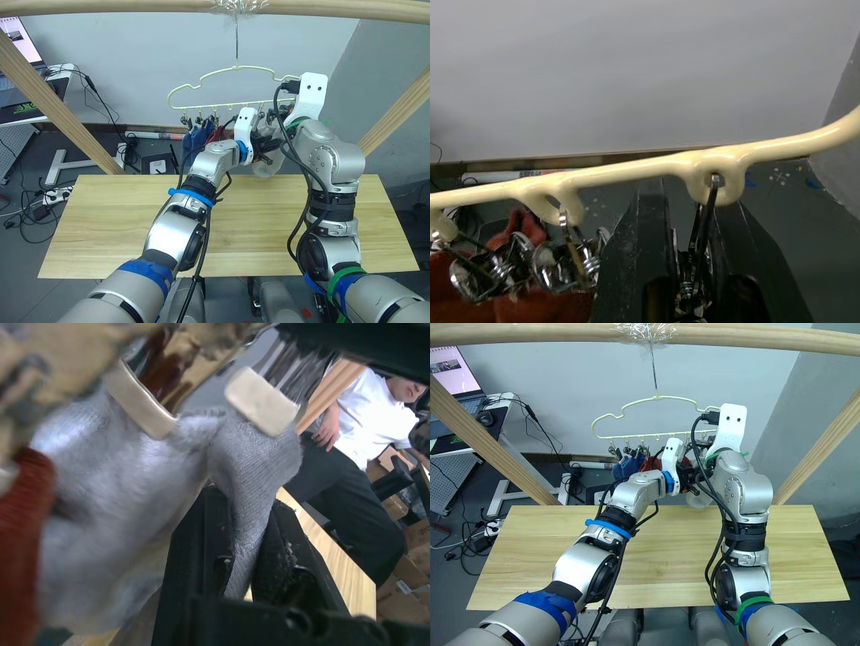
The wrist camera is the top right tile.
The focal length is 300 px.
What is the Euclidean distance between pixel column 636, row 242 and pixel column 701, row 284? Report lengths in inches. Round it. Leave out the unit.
1
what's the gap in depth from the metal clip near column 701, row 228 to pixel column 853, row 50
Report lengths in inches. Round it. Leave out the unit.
26
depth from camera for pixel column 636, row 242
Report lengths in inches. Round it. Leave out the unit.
3
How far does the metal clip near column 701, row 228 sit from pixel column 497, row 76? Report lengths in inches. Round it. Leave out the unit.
35
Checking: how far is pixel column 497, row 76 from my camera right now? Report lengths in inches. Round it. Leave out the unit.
32
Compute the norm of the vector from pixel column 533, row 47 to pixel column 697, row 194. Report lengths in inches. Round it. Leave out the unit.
31
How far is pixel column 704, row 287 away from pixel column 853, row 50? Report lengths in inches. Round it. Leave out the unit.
35
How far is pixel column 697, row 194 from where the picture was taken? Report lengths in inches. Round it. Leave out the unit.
3
